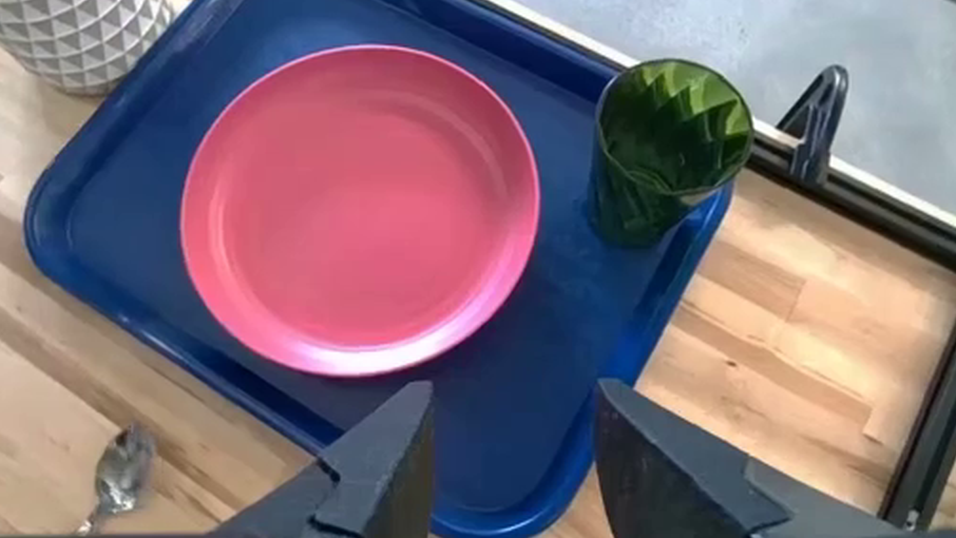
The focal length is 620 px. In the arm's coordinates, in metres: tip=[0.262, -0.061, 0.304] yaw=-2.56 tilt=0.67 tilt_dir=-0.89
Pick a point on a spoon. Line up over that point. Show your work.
Spoon: pixel (122, 468)
Where the gripper would land: (516, 471)
Offset right in the picture ≈ -0.269 m
Offset up in the picture ≈ 0.001 m
Picture right, in the arm's axes = (cos(yaw), sin(yaw)) = (cos(-2.56), sin(-2.56)) = (-0.836, -0.549)
Picture up, in the arm's axes = (-sin(yaw), cos(yaw)) = (0.549, -0.836)
Move = offset right × picture right + offset up × picture up = -0.269 × (-0.836, -0.549) + 0.001 × (0.549, -0.836) = (0.225, 0.147) m
New position = tip + move = (0.262, -0.061) + (0.225, 0.147) = (0.487, 0.086) m
Distance to move = √(0.225² + 0.147²) = 0.269 m
Lined up before the move (within 0.02 m)? 0.269 ≥ 0.02, so no
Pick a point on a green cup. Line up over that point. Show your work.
Green cup: pixel (671, 120)
Where the gripper would land: (516, 471)
Offset right in the picture ≈ 0.106 m
Offset up in the picture ≈ 0.216 m
Picture right, in the arm's axes = (cos(yaw), sin(yaw)) = (cos(-2.56), sin(-2.56)) = (-0.836, -0.549)
Picture up, in the arm's axes = (-sin(yaw), cos(yaw)) = (0.549, -0.836)
Move = offset right × picture right + offset up × picture up = 0.106 × (-0.836, -0.549) + 0.216 × (0.549, -0.836) = (0.030, -0.239) m
New position = tip + move = (0.262, -0.061) + (0.030, -0.239) = (0.292, -0.300) m
Distance to move = √(0.030² + (-0.239)²) = 0.241 m
Lined up before the move (within 0.02 m)? 0.241 ≥ 0.02, so no
